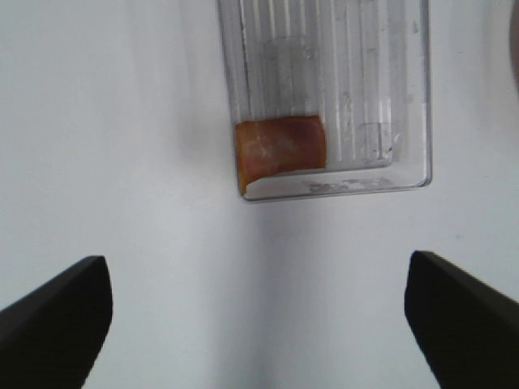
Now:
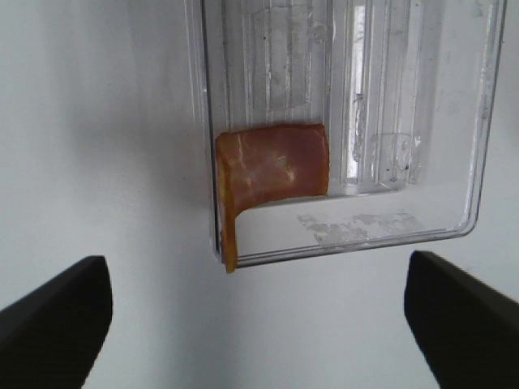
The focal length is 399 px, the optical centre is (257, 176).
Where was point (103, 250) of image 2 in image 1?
[168, 206]
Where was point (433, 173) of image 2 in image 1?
[413, 154]
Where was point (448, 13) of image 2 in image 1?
[409, 33]
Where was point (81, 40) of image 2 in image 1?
[157, 67]
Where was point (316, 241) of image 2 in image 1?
[309, 191]
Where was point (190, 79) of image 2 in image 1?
[224, 88]
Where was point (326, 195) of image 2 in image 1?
[325, 168]
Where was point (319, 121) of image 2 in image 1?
[316, 114]
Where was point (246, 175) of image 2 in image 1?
[264, 152]
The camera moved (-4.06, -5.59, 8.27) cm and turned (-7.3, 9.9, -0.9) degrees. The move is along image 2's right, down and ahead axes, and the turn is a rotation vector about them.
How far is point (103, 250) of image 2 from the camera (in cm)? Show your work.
Match in image 1: (168, 206)
Lens distortion: small
With the camera's turn undone = (168, 206) rotated by (7.3, -9.9, 0.9) degrees = (92, 153)
Shift in y = 153 − 250 = -97 px
Pixels from centre = 153 − 176 = -23 px
Depth = (focal length × move down − pixels from centre × move ahead) ÷ shift = (399 × (-5.59) − (-23) × 8.27) ÷ (-97) = (-2230.41 − (-190.21)) ÷ (-97) = -2040.2 ÷ (-97) = 21.0 cm
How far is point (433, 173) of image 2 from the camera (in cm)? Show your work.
Match in image 1: (413, 154)
Lens distortion: small
With the camera's turn undone = (413, 154) rotated by (7.3, -9.9, 0.9) degrees = (340, 107)
Shift in x = 340 − 433 = -93 px
Pixels from centre = 340 − 257 = 83 px
Depth = (focal length × move right − pixels from centre × move ahead) ÷ shift = (399 × (-4.06) − 83 × 8.27) ÷ (-93) = (-1619.94 − 686.41) ÷ (-93) = -2306.35 ÷ (-93) = 24.8 cm
